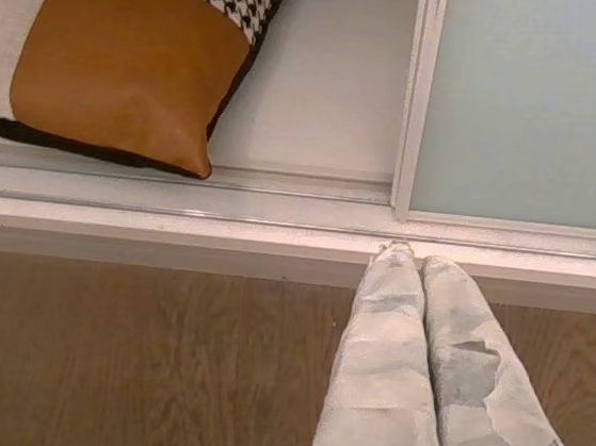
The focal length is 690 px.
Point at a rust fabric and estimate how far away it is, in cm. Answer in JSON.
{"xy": [133, 53], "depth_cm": 66.0}
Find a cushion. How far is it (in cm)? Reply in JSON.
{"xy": [63, 34], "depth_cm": 66.5}
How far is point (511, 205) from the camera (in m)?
0.700
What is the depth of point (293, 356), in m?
0.748
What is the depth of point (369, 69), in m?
0.825
